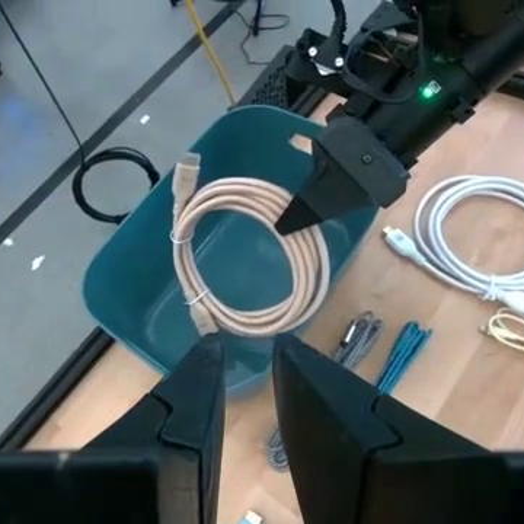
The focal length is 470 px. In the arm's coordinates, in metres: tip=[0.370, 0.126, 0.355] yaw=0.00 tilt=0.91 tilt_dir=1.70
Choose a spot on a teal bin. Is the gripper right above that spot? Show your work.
Teal bin: pixel (133, 296)
Where the gripper would land: (284, 498)
Error right in the image ≈ -0.137 m
Error up in the image ≈ 0.190 m
Image right, in the arm's axes = (cos(yaw), sin(yaw)) = (cos(0.00), sin(0.00)) = (1.000, 0.000)
Image up, in the arm's axes = (-sin(yaw), cos(yaw)) = (0.000, 1.000)
Move = error right · image right + error up · image up = -0.137 · (1.000, 0.000) + 0.190 · (0.000, 1.000) = (-0.137, 0.190) m
Goal = tip + move = (0.370, 0.126) + (-0.137, 0.190) = (0.233, 0.316) m
Length of the move = √((-0.137)² + 0.190²) = 0.234 m
Lined up (within 0.02 m)? 0.234 ≥ 0.02, so no
